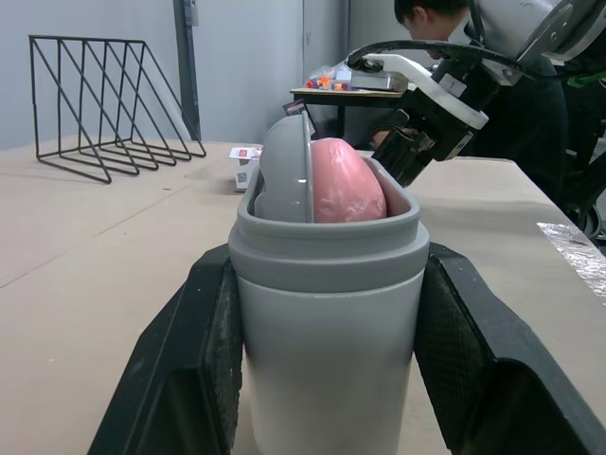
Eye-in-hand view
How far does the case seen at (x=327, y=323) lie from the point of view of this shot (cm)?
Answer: About 6.8 centimetres
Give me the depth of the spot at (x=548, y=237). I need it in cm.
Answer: About 30.4 centimetres
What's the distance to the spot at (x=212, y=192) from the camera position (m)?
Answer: About 0.399 metres
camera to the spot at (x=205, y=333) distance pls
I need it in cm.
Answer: About 6.0 centimetres
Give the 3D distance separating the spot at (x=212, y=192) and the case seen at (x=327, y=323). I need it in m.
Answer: About 0.350 metres
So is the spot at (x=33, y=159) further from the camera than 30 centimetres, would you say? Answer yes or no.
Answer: Yes
